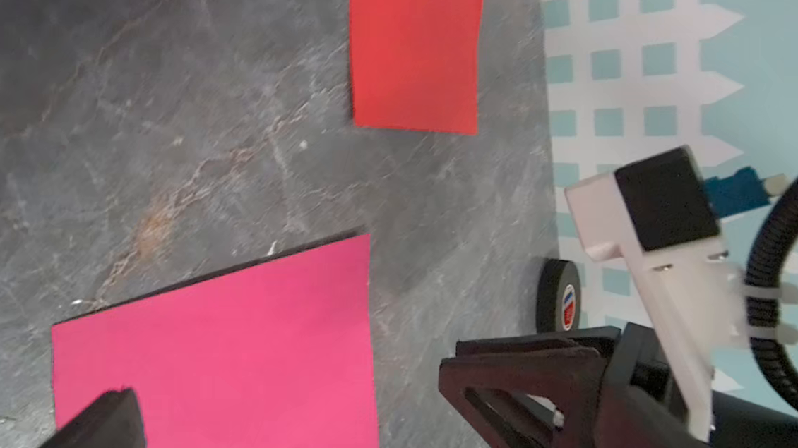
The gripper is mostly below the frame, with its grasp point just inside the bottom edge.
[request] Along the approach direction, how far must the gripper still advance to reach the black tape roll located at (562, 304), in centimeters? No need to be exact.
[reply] Around 29 cm forward.
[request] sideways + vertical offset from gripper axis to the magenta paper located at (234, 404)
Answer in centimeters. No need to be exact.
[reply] The gripper should go 5 cm left and 8 cm down.
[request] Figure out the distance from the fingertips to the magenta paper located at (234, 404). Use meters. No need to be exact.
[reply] I estimate 0.12 m.
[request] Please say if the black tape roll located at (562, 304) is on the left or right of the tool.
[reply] right
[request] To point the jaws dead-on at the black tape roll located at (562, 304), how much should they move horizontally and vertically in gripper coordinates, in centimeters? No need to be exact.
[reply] Go 20 cm right and 25 cm down.
